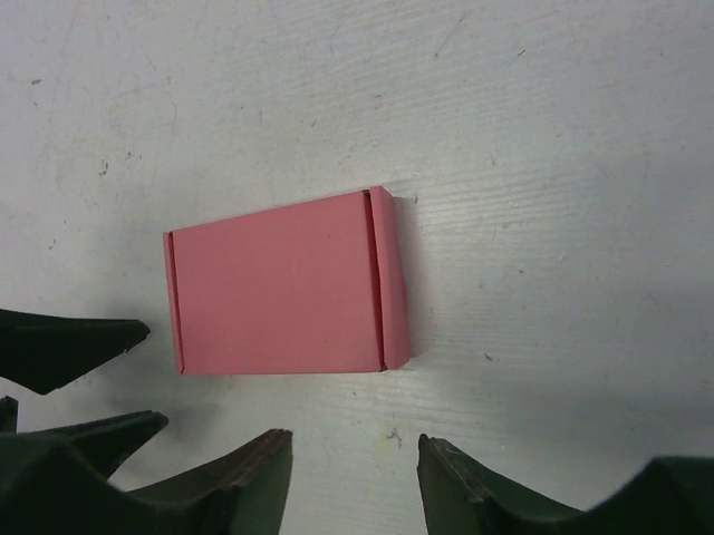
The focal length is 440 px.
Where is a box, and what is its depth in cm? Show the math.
Location: (291, 289)
Endpoints: (277, 208), (295, 372)
Size in the image = sqrt((295 - 277)^2 + (372 - 208)^2) = 165 px
Real size: about 7.9 cm
Distance from the camera = focal length * real size / size in the image = 440 * 7.9 / 165 = 21.1 cm
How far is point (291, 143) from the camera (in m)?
0.239
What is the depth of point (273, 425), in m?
0.245
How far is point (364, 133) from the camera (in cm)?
22.1
